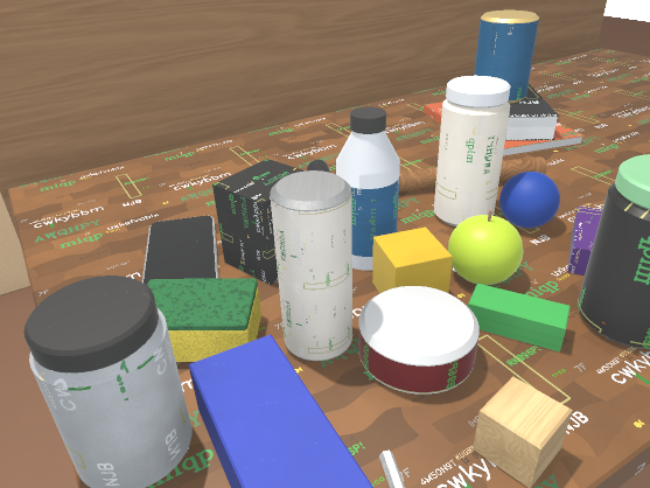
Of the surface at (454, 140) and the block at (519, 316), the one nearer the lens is the block at (519, 316).
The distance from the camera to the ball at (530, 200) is 51.7 centimetres.
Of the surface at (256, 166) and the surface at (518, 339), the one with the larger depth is the surface at (256, 166).
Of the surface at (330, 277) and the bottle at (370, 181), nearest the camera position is the surface at (330, 277).
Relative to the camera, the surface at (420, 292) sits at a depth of 41.1 centimetres.
